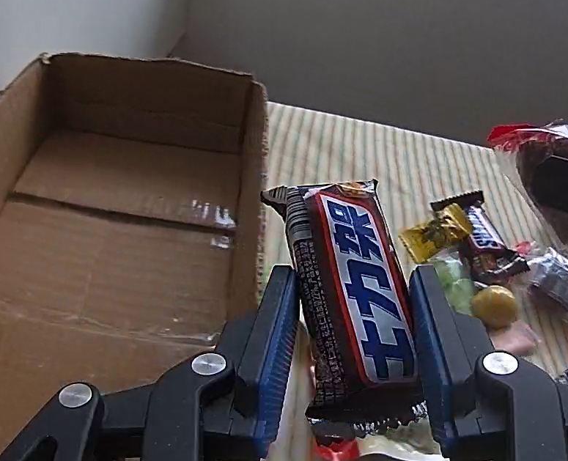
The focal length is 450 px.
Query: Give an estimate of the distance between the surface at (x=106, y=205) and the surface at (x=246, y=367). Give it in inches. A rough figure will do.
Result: The surface at (x=106, y=205) and the surface at (x=246, y=367) are 7 in apart.
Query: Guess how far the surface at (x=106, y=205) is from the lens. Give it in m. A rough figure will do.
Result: From the lens, the surface at (x=106, y=205) is about 0.24 m away.
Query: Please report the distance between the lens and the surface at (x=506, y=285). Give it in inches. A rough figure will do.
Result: From where the picture was taken, the surface at (x=506, y=285) is about 10 in away.
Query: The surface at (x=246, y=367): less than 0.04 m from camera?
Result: no
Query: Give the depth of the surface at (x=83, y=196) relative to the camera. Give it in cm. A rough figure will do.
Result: The surface at (x=83, y=196) lies at roughly 24 cm from the camera.
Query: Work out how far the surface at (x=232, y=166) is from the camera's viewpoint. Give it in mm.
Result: The surface at (x=232, y=166) lies at roughly 283 mm from the camera.
